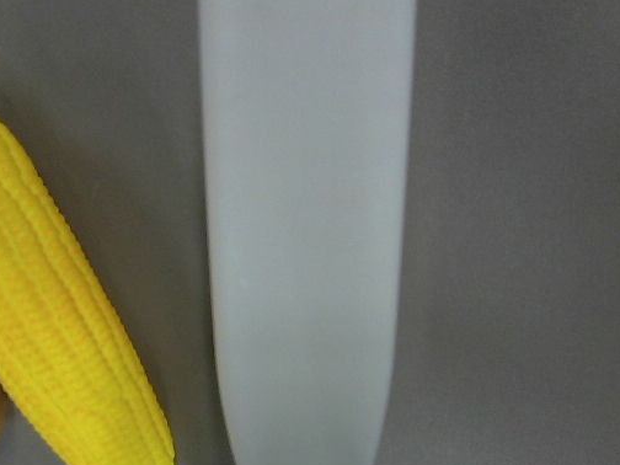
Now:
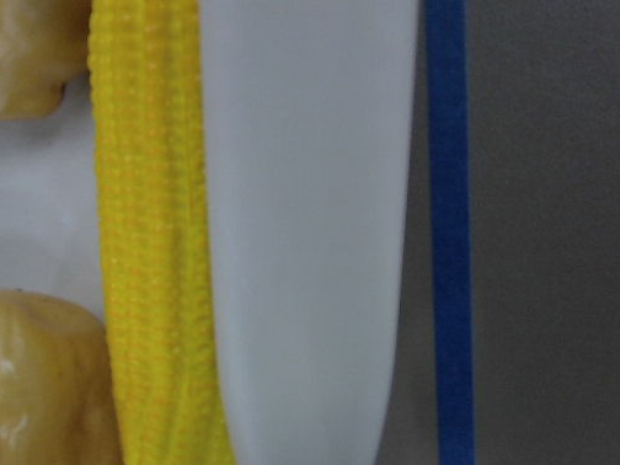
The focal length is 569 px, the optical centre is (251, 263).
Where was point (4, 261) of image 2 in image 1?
out of view
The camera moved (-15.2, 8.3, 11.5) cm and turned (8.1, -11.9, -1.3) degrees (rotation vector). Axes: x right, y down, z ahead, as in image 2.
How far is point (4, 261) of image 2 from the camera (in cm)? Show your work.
In image 1: out of view, so can't triangulate
Depth by eye ~ 20.2 cm
